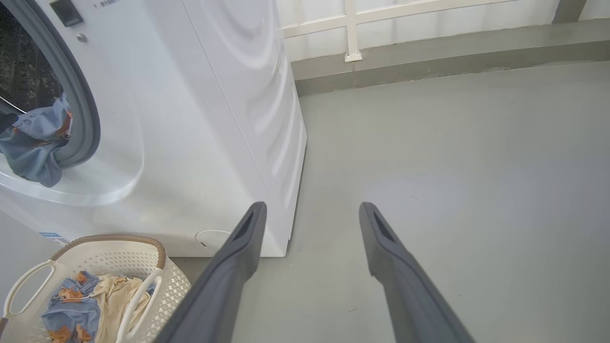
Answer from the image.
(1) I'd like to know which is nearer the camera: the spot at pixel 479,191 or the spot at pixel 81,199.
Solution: the spot at pixel 81,199
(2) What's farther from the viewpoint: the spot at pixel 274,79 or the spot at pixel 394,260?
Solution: the spot at pixel 274,79
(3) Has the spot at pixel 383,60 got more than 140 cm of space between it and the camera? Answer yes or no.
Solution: no
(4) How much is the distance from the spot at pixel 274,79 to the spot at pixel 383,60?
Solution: 61.8 cm
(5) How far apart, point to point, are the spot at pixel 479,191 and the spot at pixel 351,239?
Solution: 27.8 cm
